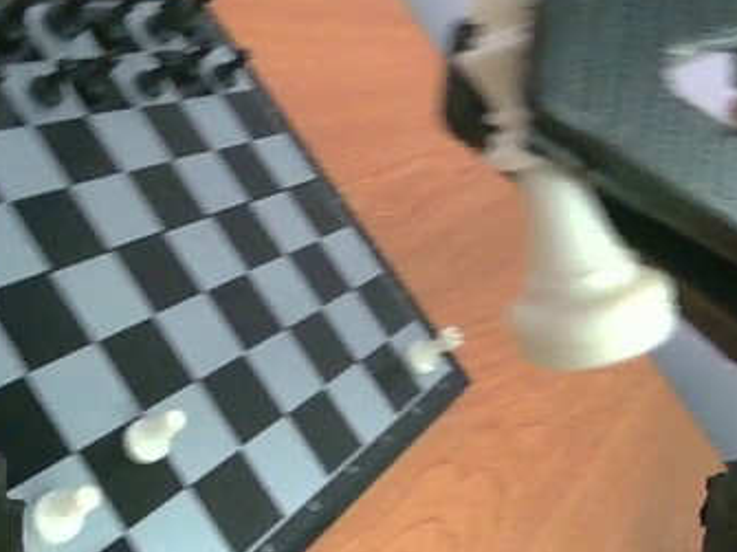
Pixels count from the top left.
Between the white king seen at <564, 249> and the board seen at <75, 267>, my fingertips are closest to the white king.
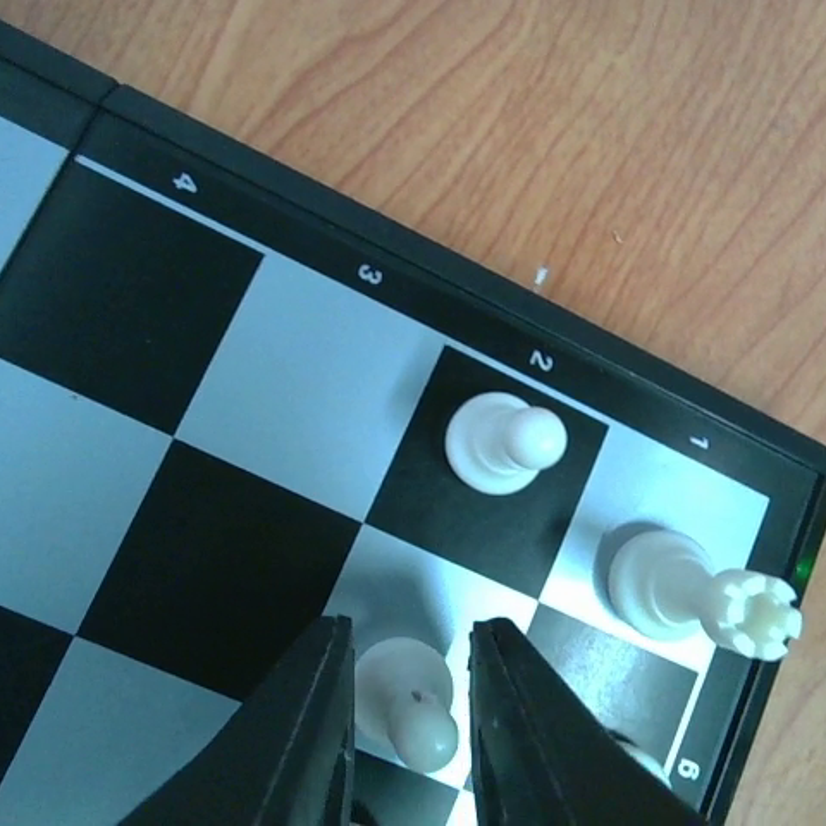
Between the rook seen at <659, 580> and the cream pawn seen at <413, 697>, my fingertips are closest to the cream pawn.
